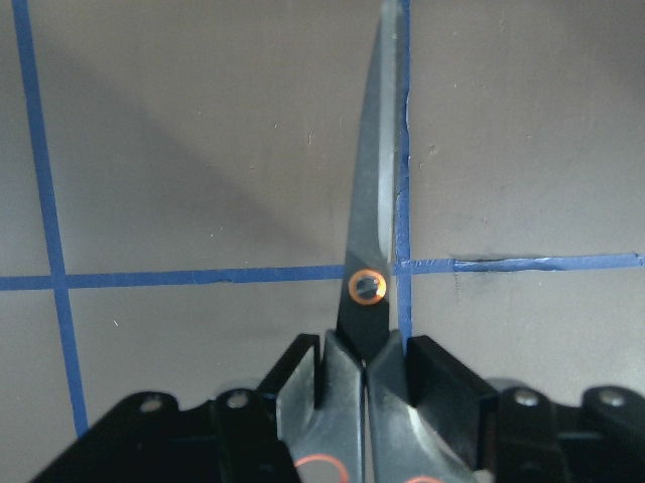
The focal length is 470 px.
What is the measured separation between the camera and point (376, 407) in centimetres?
12.9

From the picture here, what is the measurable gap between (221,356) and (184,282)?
0.060 m

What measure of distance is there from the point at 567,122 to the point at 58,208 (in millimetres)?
343

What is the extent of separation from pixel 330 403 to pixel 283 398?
2.5cm

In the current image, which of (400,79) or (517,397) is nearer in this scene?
(517,397)

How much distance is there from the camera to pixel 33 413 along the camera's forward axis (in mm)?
342

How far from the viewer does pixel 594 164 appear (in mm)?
317

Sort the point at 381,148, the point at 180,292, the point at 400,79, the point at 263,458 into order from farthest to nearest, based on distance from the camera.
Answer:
the point at 180,292 > the point at 400,79 > the point at 381,148 > the point at 263,458

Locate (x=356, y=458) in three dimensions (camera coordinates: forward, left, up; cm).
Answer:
(12.7, -0.7, -5.9)

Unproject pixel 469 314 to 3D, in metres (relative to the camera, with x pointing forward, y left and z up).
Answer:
(0.335, -0.098, -0.053)

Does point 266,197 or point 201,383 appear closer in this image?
point 266,197

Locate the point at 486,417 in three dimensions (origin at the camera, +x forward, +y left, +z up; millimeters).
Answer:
(104, -34, -39)

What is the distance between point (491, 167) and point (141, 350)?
0.274 metres

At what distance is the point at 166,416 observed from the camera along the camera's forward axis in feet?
0.324

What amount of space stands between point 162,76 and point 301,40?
0.091 metres

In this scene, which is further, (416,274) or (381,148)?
(416,274)

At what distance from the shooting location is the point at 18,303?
32.5 centimetres

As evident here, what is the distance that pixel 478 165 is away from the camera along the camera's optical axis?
31.5 centimetres

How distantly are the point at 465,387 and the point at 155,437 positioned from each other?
2.67 inches

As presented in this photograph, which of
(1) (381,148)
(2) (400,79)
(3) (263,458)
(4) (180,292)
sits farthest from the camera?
(4) (180,292)

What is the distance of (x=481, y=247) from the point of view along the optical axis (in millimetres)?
326

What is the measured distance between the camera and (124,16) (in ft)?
0.958

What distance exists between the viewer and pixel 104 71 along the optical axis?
298 millimetres
